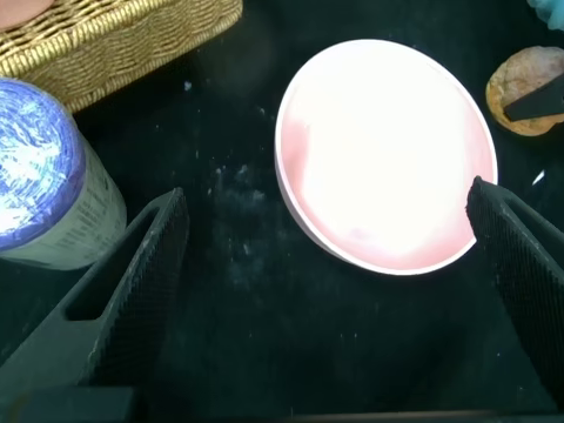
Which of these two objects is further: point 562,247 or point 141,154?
point 141,154

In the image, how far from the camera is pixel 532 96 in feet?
0.940

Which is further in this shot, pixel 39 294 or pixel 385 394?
pixel 385 394

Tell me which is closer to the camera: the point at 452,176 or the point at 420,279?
the point at 452,176

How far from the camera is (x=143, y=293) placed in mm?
83

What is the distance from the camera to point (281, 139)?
211 mm

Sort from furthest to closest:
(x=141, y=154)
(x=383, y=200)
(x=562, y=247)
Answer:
(x=383, y=200) → (x=141, y=154) → (x=562, y=247)

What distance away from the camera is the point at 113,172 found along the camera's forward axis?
25.4 centimetres

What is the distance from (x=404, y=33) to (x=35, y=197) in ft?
1.063

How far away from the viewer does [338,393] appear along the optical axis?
0.259 meters

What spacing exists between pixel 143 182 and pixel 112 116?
51 millimetres

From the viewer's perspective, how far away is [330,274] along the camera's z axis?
275mm

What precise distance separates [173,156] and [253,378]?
0.158 m

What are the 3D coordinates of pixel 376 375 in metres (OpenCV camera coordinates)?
(0.068, 0.117, 0.267)

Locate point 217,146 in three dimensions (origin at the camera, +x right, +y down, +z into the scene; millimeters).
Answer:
(-45, -47, 274)

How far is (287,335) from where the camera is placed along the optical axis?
0.849 feet

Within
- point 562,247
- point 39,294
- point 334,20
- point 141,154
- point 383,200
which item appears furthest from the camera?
point 334,20

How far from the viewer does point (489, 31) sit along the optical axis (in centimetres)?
36.5

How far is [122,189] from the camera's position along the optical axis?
25.3 cm

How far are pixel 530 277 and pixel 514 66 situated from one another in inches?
12.42

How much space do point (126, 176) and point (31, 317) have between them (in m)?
0.099

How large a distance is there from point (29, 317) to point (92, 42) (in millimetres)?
160

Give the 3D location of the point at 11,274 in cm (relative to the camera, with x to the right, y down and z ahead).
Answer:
(-15.8, 3.7, 22.7)
